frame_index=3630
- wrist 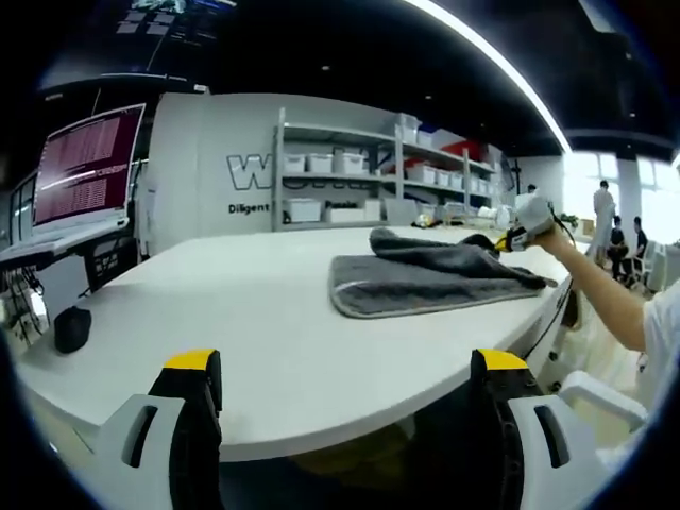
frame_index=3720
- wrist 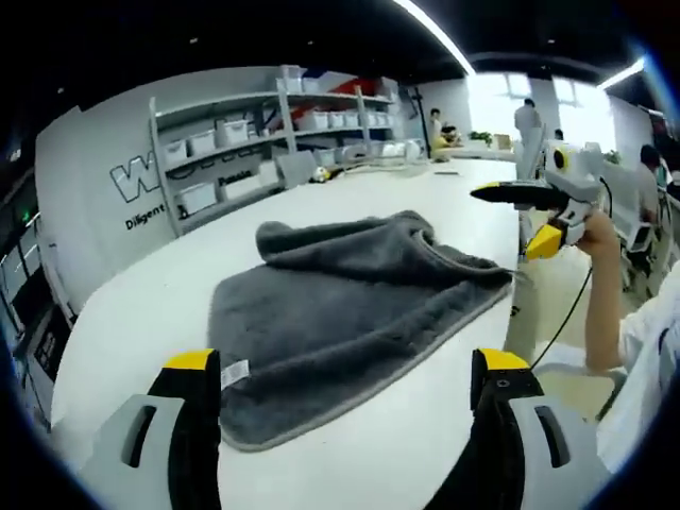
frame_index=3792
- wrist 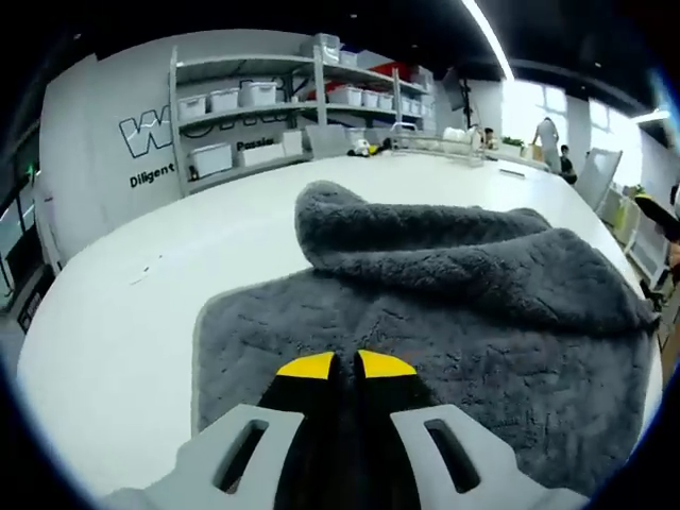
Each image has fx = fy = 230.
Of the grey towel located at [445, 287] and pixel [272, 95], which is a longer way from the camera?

Pixel [272, 95].

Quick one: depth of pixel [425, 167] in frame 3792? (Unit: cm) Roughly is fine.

Approximately 71 cm.

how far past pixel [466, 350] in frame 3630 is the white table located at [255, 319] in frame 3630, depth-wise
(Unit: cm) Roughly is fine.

Approximately 7 cm.

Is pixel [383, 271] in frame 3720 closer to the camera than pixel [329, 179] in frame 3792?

Yes.

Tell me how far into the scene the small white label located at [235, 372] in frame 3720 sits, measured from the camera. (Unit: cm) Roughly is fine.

Approximately 19 cm.

